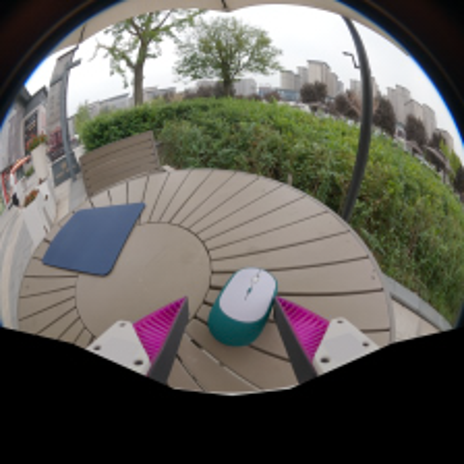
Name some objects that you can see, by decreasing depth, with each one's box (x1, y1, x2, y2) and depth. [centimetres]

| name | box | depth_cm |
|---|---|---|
| brown slatted chair | [81, 130, 162, 197] | 74.7 |
| blue mouse pad | [44, 203, 145, 276] | 28.4 |

